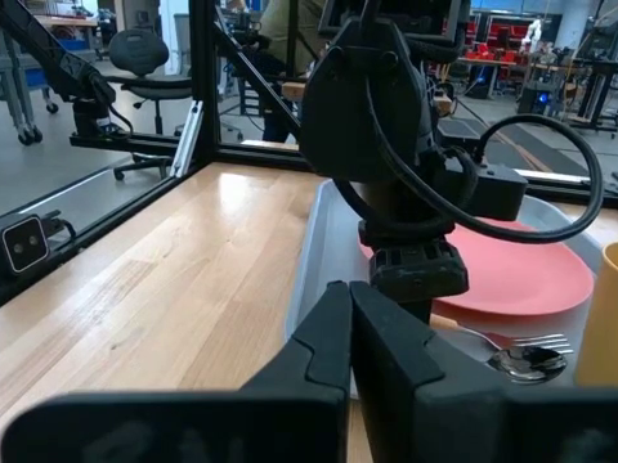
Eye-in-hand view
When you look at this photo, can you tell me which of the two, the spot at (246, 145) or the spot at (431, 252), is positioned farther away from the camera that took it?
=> The spot at (246, 145).
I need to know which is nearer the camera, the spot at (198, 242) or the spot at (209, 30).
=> The spot at (198, 242).
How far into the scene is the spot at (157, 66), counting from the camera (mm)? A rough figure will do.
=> Roughly 3221 mm.
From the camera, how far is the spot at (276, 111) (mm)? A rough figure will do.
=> Roughly 751 mm.
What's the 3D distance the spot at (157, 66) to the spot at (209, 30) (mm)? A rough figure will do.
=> Roughly 2849 mm.
